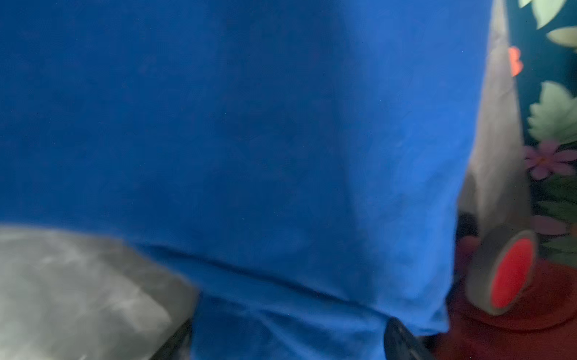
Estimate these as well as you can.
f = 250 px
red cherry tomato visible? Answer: nope
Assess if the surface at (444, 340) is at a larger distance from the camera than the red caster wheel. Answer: yep
